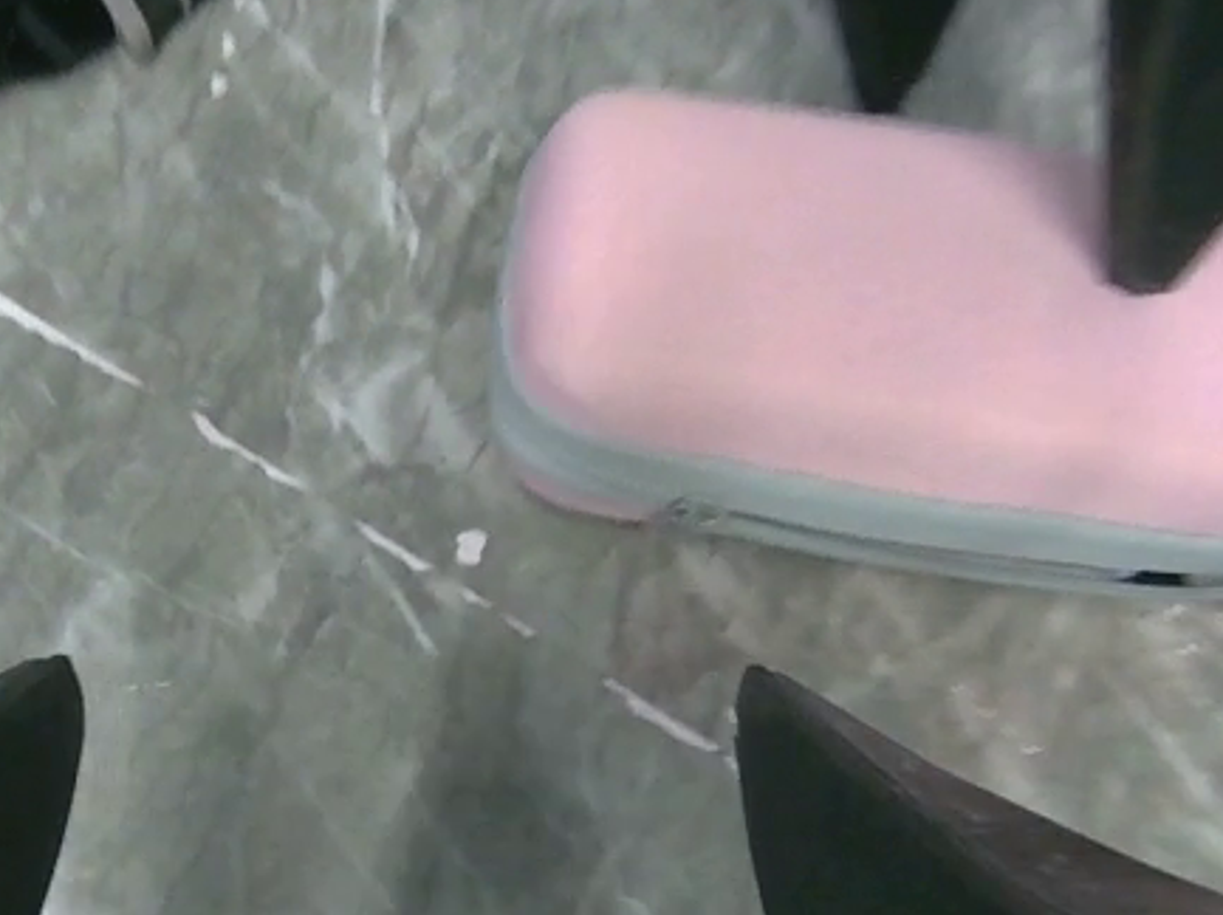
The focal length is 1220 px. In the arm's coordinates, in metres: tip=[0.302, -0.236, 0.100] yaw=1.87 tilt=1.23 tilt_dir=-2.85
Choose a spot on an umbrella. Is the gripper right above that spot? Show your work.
Umbrella: pixel (998, 345)
Going straight down, the gripper lands at: (414, 795)
Offset right in the image ≈ 0.096 m
Offset up in the image ≈ 0.067 m
Image right, in the arm's axes = (cos(yaw), sin(yaw)) = (cos(1.87), sin(1.87)) = (-0.295, 0.956)
Image up, in the arm's axes = (-sin(yaw), cos(yaw)) = (-0.956, -0.295)
Move = offset right × image right + offset up × image up = 0.096 × (-0.295, 0.956) + 0.067 × (-0.956, -0.295) = (-0.092, 0.072) m
Target = tip + move = (0.302, -0.236) + (-0.092, 0.072) = (0.210, -0.164) m
Distance to move = √((-0.092)² + 0.072²) = 0.117 m
Lined up (within 0.02 m)? 0.117 ≥ 0.02, so no
